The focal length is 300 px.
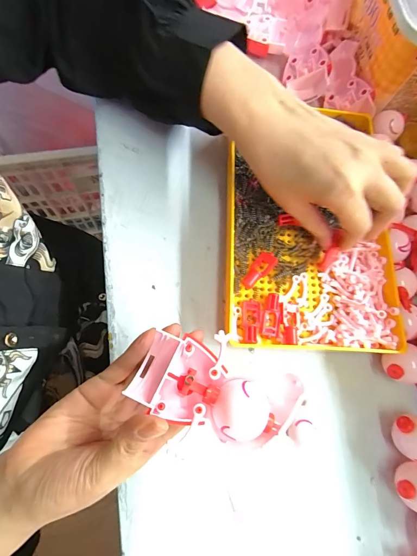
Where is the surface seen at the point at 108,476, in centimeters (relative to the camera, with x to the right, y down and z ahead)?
(-5.8, 11.6, 17.7)

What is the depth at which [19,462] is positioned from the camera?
195 mm

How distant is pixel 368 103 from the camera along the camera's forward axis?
1.068 feet

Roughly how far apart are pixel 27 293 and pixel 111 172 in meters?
0.142

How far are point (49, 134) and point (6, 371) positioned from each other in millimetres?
767

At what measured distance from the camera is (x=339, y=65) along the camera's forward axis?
0.357 meters

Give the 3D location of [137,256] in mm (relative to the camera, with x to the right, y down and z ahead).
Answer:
(-67, -21, 286)

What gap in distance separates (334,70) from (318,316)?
11.77 inches

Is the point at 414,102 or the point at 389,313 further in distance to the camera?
the point at 414,102

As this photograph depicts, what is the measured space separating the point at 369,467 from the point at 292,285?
0.164 metres

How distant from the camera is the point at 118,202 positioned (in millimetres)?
302

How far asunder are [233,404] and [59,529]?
3.414 feet

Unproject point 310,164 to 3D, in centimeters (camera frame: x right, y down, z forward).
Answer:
(7.0, -7.8, 20.9)

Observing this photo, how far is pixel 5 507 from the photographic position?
0.617 feet

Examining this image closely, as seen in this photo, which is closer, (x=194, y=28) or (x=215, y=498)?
(x=194, y=28)

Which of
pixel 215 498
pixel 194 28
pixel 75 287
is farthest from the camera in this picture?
pixel 75 287

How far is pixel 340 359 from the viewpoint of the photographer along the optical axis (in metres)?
0.280

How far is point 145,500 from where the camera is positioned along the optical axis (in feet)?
0.758

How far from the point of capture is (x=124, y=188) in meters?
0.306

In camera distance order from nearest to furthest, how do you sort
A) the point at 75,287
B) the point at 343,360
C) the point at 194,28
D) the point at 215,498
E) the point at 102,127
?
the point at 194,28
the point at 215,498
the point at 343,360
the point at 102,127
the point at 75,287

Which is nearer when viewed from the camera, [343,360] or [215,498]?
[215,498]

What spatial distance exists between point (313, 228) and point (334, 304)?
0.249ft

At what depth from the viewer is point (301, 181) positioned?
21.3 centimetres
